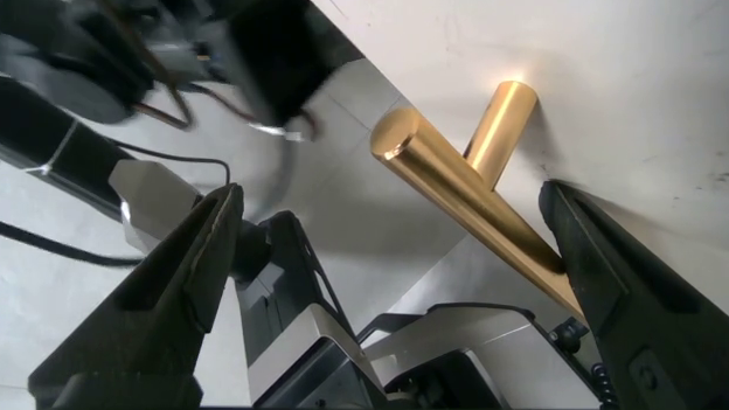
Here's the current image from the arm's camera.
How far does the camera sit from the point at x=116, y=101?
10.9 inches

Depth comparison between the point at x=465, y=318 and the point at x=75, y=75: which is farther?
the point at x=465, y=318

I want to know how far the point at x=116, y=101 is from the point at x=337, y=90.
15.1 inches

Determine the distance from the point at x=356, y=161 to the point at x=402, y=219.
7.0 inches

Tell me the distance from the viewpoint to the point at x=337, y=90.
24.4 inches

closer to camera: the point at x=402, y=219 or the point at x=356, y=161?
the point at x=356, y=161

